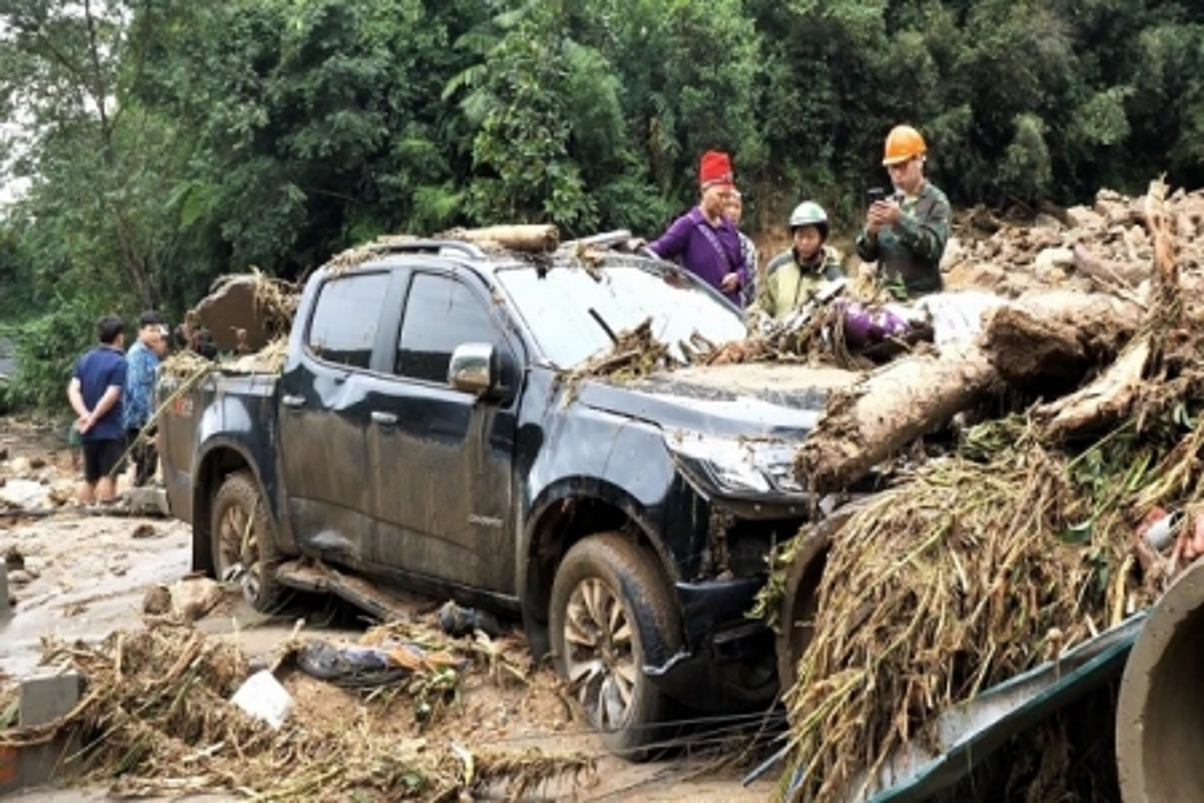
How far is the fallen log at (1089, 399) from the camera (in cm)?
374.6
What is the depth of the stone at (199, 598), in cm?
815.6
